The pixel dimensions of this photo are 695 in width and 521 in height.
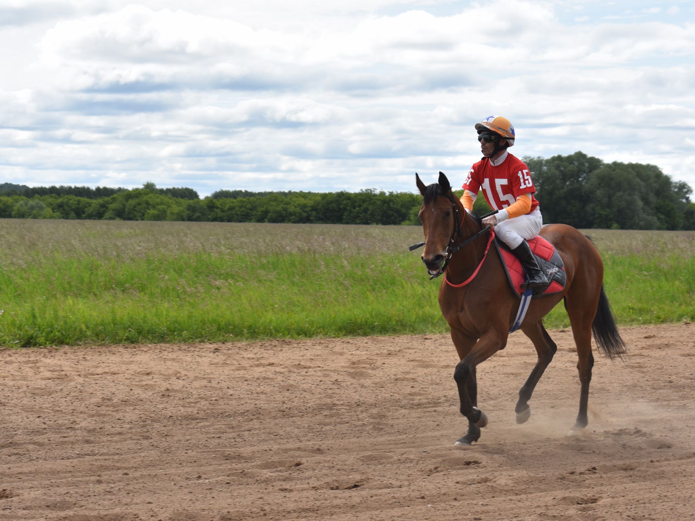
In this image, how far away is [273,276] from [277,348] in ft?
26.7

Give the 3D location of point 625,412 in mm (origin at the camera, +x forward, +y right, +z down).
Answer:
(13497, 2711, 1479)

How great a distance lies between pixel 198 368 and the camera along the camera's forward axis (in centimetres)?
1633

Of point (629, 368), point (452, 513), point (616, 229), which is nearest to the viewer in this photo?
point (452, 513)

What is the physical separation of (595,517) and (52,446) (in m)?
4.65

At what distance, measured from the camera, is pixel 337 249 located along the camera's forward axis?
1359 inches

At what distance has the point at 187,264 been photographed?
93.0 feet

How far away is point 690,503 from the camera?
8.34 metres

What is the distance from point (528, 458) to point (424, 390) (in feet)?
14.3

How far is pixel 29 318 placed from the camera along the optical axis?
19342mm

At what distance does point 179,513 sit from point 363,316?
14.2 metres

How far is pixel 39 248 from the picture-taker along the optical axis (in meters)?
30.5

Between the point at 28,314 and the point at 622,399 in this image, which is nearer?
the point at 622,399

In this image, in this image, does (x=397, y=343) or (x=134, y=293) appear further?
(x=134, y=293)

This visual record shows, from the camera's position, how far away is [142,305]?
21.9 metres

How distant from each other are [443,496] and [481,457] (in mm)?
1784

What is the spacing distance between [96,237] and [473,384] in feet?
95.1

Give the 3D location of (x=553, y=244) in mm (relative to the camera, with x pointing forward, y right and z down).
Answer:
(13742, 2042, -160)

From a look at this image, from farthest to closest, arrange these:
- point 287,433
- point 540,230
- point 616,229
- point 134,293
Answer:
point 616,229 → point 134,293 → point 540,230 → point 287,433

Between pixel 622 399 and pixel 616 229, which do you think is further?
pixel 616 229

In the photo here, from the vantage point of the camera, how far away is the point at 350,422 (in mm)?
12344

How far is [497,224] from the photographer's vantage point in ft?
38.9

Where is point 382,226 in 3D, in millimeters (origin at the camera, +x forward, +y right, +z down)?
(77142, 1976, -1897)
